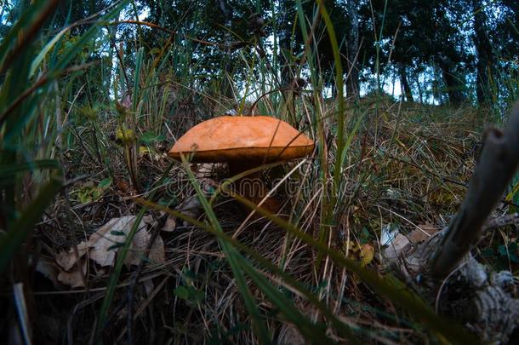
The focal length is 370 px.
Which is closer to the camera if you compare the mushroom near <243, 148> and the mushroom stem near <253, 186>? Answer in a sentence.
When the mushroom near <243, 148> and the mushroom stem near <253, 186> are compared by distance to the camera, the closer is the mushroom.
